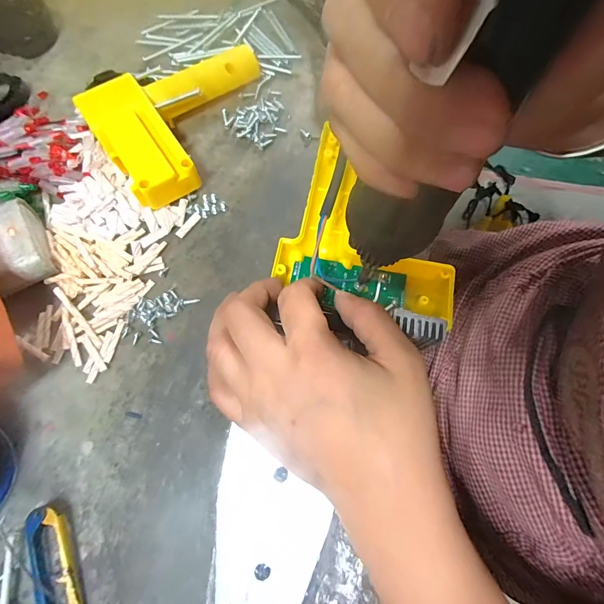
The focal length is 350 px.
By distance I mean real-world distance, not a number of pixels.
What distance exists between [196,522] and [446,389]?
0.279m

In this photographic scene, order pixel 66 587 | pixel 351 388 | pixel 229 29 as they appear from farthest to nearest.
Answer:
1. pixel 229 29
2. pixel 66 587
3. pixel 351 388

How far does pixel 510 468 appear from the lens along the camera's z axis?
0.307 m

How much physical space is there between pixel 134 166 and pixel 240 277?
0.370 ft

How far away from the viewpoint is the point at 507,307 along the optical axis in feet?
1.108

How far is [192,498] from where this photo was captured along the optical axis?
206 mm

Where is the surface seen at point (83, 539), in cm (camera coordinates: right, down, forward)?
(-12.7, 13.8, 20.1)

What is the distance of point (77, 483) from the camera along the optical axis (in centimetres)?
21.2

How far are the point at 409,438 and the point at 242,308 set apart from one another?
9.9 centimetres

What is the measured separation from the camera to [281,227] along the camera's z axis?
0.270 m

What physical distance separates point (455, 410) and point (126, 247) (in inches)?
13.48

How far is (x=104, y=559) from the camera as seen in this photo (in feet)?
0.646

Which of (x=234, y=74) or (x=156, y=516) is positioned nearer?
(x=156, y=516)

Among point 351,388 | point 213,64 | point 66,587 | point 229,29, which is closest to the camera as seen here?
point 351,388

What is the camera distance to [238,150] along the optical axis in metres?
0.291

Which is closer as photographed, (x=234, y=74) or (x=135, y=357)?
(x=135, y=357)

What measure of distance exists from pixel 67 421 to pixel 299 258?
0.185 m

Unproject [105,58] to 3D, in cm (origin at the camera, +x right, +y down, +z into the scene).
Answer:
(-19.0, -23.6, 33.4)

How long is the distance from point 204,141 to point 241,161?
0.131ft

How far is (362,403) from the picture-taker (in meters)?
0.147

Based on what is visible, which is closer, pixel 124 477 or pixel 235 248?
pixel 124 477

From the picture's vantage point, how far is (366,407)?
0.147 m

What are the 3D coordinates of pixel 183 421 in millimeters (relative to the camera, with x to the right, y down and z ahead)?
(-76, 77, 222)
